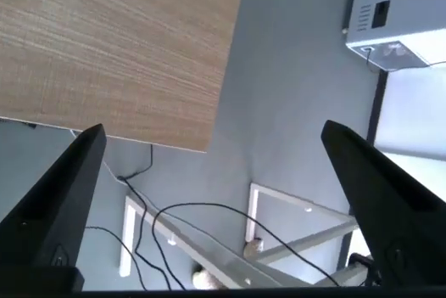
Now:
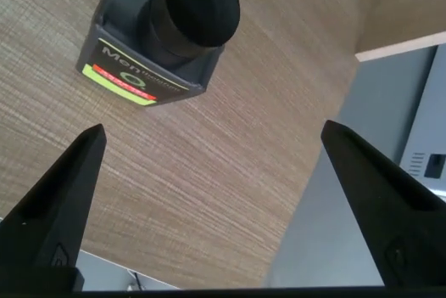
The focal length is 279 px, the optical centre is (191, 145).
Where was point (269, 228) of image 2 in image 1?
[206, 77]
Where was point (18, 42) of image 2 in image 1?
out of view
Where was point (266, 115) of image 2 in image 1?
out of view
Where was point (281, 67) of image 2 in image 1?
out of view
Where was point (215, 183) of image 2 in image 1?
[143, 42]
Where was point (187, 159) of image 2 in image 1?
[108, 22]
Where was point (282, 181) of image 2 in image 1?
[208, 30]
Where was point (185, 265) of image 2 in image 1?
[138, 120]
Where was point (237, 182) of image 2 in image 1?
[164, 37]
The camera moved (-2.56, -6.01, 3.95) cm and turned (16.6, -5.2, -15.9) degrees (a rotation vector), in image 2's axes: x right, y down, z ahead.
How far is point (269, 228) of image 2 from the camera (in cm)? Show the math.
Match in image 1: (206, 77)
Lens distortion: small
With the camera's turn undone = (206, 77) rotated by (-16.6, 5.2, 15.9) degrees = (238, 168)
Disparity in y = 168 - 228 = -60 px
Pixels from centre = 168 - 145 = 23 px
Depth = (focal length · move down - pixels from centre · move ahead) / disparity = (279 · (-6.01) - 23 · 3.95) / (-60) = (-1676.79 - 90.85) / (-60) = -1767.64 / (-60) = 29.5 cm
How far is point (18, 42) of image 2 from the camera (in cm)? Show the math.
Match in image 1: out of view, so can't triangulate
Depth ≈ 17.9 cm
